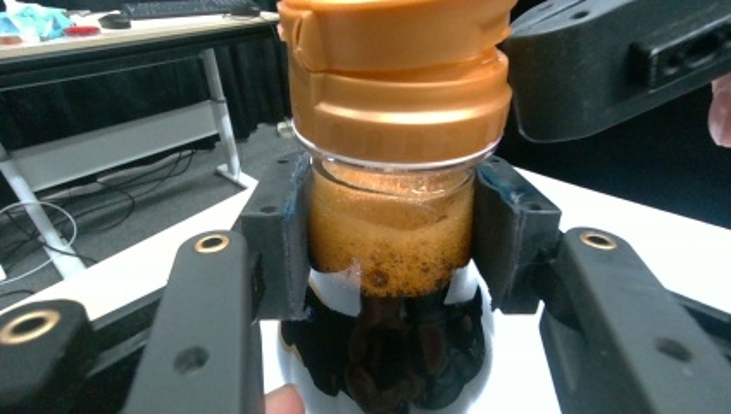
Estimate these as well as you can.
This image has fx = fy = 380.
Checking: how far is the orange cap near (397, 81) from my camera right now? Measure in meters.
0.07 m

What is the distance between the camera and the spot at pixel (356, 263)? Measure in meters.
0.09 m

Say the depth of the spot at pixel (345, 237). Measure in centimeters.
9 cm

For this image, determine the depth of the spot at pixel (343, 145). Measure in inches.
3 in

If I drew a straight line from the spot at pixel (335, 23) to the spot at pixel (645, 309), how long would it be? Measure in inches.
3 in

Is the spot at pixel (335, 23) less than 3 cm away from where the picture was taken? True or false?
false

